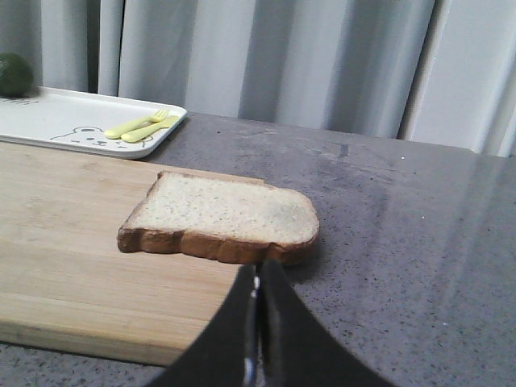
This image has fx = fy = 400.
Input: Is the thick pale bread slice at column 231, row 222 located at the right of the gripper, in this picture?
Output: No.
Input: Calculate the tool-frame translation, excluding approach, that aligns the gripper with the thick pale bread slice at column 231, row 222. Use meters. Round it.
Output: left by 0.02, down by 0.06
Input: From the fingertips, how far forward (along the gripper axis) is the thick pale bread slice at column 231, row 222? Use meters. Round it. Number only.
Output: 0.16
